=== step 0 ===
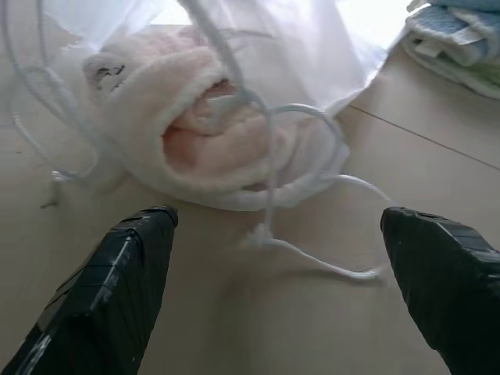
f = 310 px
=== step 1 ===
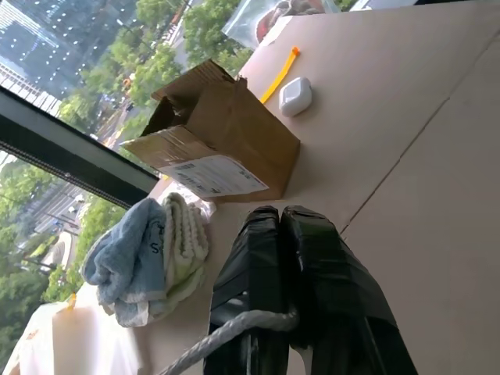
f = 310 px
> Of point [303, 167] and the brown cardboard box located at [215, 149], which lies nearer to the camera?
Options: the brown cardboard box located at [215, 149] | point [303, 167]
the brown cardboard box located at [215, 149]
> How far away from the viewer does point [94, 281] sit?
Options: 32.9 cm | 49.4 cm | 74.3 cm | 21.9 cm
32.9 cm
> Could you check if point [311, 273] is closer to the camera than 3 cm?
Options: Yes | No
No
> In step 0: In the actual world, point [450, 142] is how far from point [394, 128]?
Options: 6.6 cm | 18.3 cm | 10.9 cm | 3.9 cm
3.9 cm
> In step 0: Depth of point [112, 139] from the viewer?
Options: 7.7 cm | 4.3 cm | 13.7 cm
13.7 cm
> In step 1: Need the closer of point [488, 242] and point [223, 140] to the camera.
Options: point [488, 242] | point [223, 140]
point [488, 242]
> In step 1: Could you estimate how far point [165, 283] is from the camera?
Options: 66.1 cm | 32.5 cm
32.5 cm
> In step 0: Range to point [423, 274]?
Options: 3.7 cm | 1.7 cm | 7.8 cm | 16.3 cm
7.8 cm
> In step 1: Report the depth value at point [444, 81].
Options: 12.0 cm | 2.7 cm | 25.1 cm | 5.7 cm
25.1 cm
